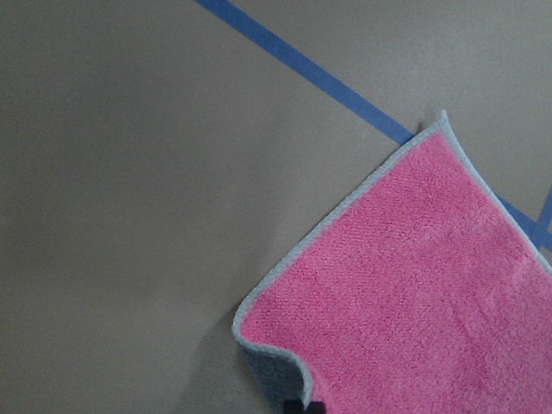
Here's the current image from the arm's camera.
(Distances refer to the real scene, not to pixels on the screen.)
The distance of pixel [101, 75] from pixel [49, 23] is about 3.1 centimetres.
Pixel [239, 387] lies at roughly 20.0 centimetres from the camera.
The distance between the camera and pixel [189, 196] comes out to 19.5 centimetres.
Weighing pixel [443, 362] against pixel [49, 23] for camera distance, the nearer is pixel [49, 23].
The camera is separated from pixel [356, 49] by 22.1 centimetres.
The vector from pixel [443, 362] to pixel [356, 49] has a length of 18.5 centimetres.
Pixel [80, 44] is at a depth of 18.2 centimetres.
